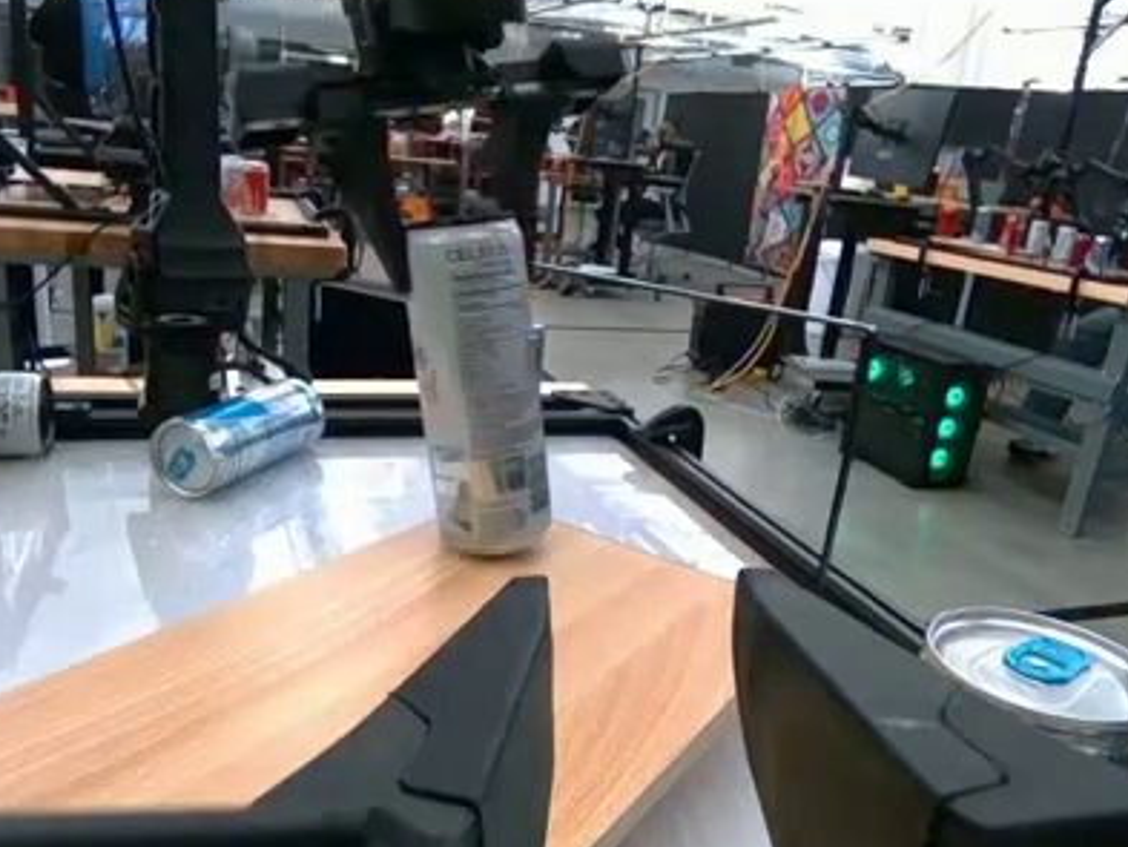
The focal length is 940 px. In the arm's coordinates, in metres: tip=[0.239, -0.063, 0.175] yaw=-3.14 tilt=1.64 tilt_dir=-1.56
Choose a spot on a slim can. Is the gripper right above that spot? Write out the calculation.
Slim can: pixel (475, 383)
Where the gripper would land: below the image
Offset right in the image ≈ -0.040 m
Offset up in the image ≈ 0.327 m
Image right, in the arm's axes = (cos(yaw), sin(yaw)) = (cos(-3.14), sin(-3.14)) = (-1.000, -0.002)
Image up, in the arm's axes = (-sin(yaw), cos(yaw)) = (0.002, -1.000)
Move = offset right × image right + offset up × image up = -0.040 × (-1.000, -0.002) + 0.327 × (0.002, -1.000) = (0.041, -0.327) m
Goal = tip + move = (0.239, -0.063) + (0.041, -0.327) = (0.280, -0.390) m
Length of the move = √(0.041² + (-0.327)²) = 0.330 m
Lined up (within 0.02 m)? 0.330 ≥ 0.02, so no
